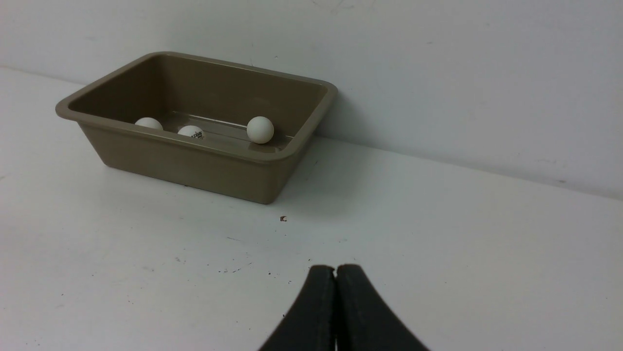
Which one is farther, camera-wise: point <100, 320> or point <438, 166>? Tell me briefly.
Of point <100, 320> and point <438, 166>, the more distant from the viewpoint is point <438, 166>.

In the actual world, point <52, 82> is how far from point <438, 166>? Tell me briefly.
Measured point to point, point <52, 82> and point <438, 166> are 68.3 cm apart.

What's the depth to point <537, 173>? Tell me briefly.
From where the picture was taken, point <537, 173> is about 63.0 cm away.

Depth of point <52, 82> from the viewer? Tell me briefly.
The distance between the lens and point <52, 82> is 79.0 cm.

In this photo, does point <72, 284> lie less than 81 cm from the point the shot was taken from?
yes

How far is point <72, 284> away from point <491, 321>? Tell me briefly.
The distance from point <72, 284> to point <491, 321> is 40.7 cm.

